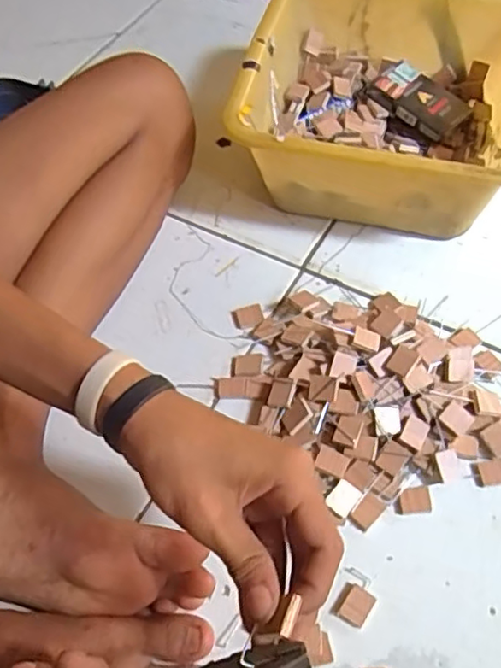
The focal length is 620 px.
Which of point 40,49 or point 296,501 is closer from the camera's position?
point 296,501

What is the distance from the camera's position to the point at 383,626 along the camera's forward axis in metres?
0.435

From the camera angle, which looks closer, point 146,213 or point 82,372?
point 82,372

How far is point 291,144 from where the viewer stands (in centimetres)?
52.3

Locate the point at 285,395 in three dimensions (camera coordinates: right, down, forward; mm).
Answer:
(31, 51, 514)

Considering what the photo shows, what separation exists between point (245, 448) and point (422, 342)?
257 mm

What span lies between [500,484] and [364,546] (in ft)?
0.391

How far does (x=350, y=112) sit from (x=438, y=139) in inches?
3.79

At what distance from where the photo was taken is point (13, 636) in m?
0.396

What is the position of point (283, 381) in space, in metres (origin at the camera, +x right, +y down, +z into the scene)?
(0.029, 0.040, 0.519)

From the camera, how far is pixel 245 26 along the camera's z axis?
0.852 meters

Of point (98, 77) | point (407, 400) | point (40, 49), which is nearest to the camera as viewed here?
point (407, 400)

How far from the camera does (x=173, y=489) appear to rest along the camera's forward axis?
31.6 cm

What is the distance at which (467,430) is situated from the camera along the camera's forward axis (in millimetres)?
491

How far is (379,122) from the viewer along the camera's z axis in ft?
2.144

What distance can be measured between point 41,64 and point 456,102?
0.574 meters

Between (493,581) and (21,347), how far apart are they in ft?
1.188

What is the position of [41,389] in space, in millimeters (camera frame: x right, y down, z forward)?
(-116, 32, 360)

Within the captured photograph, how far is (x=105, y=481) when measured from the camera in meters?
0.527

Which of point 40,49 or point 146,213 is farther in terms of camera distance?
point 40,49

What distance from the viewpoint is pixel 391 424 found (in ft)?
1.618

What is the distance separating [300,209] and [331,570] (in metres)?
0.399

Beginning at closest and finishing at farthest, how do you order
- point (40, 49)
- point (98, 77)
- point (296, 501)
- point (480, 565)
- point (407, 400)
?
point (296, 501) → point (480, 565) → point (407, 400) → point (98, 77) → point (40, 49)
